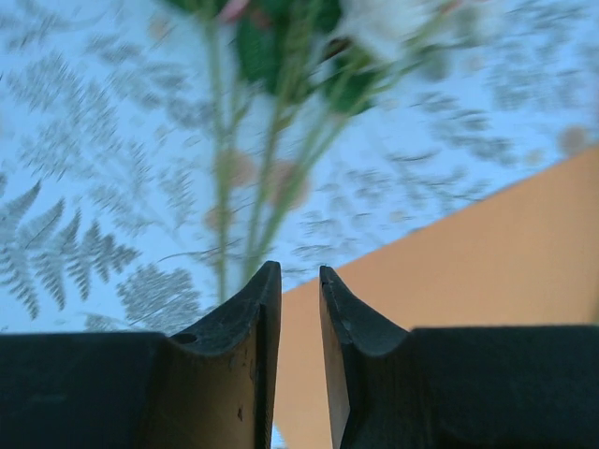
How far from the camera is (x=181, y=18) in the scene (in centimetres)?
25.0

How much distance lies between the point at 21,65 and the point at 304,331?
11.00 inches

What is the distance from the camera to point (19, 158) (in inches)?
9.79

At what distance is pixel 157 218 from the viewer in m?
0.271

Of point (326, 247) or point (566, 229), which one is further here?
point (566, 229)

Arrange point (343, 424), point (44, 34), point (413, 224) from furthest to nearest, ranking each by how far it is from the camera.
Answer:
point (413, 224)
point (44, 34)
point (343, 424)

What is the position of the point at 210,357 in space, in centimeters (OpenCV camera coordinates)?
(-1.0, 1.5, 4.2)

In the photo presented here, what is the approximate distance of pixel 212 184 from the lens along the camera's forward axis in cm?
27.4

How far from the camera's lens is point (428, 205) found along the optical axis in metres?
0.306

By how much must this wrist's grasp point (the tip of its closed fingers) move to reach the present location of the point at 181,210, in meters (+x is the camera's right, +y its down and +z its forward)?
(-0.087, -0.029, 0.124)

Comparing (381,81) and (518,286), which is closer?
(381,81)

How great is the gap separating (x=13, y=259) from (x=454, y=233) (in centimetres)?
34.4

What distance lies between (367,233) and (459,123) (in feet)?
0.384

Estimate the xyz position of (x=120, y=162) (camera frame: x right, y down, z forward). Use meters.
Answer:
(-0.125, -0.045, 0.260)

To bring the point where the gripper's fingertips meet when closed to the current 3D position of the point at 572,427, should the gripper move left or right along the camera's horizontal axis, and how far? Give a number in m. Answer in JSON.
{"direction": "right", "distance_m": 0.020}

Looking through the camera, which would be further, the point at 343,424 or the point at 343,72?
the point at 343,72

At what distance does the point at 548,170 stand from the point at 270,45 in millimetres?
262

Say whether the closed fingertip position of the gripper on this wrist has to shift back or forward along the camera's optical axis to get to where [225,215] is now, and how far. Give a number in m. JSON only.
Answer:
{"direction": "forward", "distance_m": 0.130}

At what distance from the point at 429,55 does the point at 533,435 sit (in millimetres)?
307

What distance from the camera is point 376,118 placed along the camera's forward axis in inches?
11.24

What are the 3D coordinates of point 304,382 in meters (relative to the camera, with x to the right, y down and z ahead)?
(0.008, 0.136, 0.316)

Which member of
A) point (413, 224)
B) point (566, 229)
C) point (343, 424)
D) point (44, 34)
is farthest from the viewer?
point (566, 229)

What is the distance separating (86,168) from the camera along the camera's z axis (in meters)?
0.257

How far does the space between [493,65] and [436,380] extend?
333mm

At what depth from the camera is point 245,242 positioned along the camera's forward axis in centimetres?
28.6

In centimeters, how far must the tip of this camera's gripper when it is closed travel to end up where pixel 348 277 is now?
16.4

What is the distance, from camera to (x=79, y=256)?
10.51 inches
